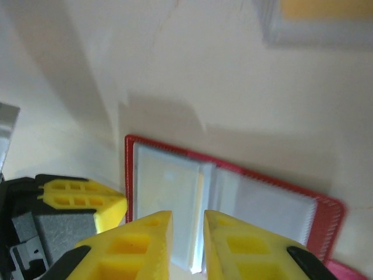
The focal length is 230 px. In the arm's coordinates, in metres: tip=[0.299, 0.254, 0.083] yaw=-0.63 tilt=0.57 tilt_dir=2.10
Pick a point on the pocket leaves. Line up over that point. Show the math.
Pocket leaves: at (169, 187)
Where the gripper would land: (237, 172)
Error right in the image ≈ -0.050 m
Error up in the image ≈ -0.020 m
Image right, in the arm's axes = (cos(yaw), sin(yaw)) = (cos(-0.63), sin(-0.63)) = (0.808, -0.589)
Image up, in the arm's axes = (-sin(yaw), cos(yaw)) = (0.589, 0.808)
Move = error right × image right + error up × image up = -0.050 × (0.808, -0.589) + (-0.020) × (0.589, 0.808) = (-0.052, 0.013) m
Target = tip + move = (0.299, 0.254) + (-0.052, 0.013) = (0.247, 0.267) m
Length of the move = √((-0.052)² + 0.013²) = 0.054 m
Lined up to begin with (within 0.02 m)? 0.054 ≥ 0.02, so no
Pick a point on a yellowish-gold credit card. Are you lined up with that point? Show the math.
Yellowish-gold credit card: at (317, 14)
Where the gripper would land: (237, 172)
Error right in the image ≈ 0.034 m
Error up in the image ≈ 0.087 m
Image right, in the arm's axes = (cos(yaw), sin(yaw)) = (cos(-0.63), sin(-0.63)) = (0.808, -0.589)
Image up, in the arm's axes = (-sin(yaw), cos(yaw)) = (0.589, 0.808)
Move = error right × image right + error up × image up = 0.034 × (0.808, -0.589) + 0.087 × (0.589, 0.808) = (0.079, 0.050) m
Target = tip + move = (0.299, 0.254) + (0.079, 0.050) = (0.378, 0.304) m
Length of the move = √(0.079² + 0.050²) = 0.093 m
Lined up (within 0.02 m)? 0.093 ≥ 0.02, so no
